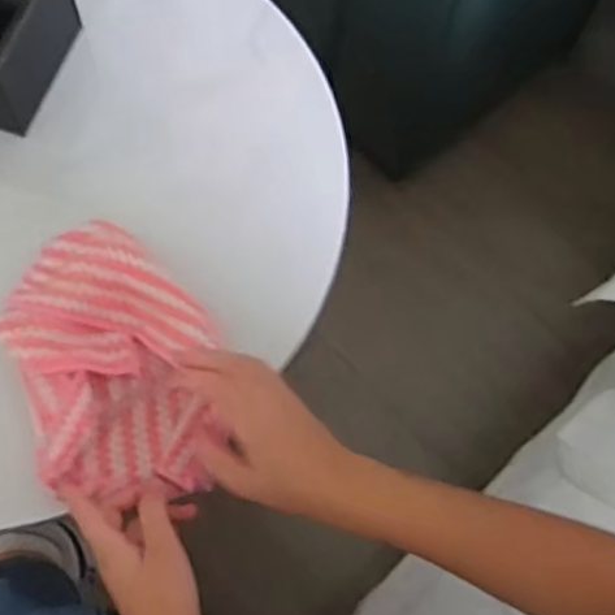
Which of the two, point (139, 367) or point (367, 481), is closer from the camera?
point (367, 481)

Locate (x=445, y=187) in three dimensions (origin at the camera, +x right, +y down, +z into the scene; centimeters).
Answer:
(22.8, -19.8, 127.7)

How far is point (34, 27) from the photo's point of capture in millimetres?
628

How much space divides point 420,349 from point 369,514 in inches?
28.19

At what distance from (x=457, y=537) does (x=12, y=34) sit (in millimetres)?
488

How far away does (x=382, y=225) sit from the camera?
4.091ft

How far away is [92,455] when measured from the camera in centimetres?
55.9

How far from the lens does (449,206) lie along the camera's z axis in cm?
126.0

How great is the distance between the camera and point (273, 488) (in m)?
0.498

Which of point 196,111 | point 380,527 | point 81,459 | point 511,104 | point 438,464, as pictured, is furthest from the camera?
point 511,104

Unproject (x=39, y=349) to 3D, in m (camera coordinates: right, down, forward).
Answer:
(-0.187, 0.029, 0.550)

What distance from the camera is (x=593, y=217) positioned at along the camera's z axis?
3.857 ft

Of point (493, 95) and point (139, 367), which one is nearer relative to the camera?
point (139, 367)

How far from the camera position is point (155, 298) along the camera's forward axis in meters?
0.579

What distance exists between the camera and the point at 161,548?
19.53 inches

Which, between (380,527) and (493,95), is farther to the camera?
(493,95)

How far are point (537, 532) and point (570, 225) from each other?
828 millimetres

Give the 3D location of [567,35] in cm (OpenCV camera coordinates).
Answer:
(40.2, -42.0, 118.5)

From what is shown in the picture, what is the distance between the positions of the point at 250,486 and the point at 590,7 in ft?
3.190

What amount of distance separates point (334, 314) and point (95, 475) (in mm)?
693

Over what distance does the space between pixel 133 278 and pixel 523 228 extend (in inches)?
31.55

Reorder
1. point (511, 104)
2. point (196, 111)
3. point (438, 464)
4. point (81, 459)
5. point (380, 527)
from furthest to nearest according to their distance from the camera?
point (511, 104) > point (438, 464) > point (196, 111) > point (81, 459) > point (380, 527)

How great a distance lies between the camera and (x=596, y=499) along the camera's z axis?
597mm
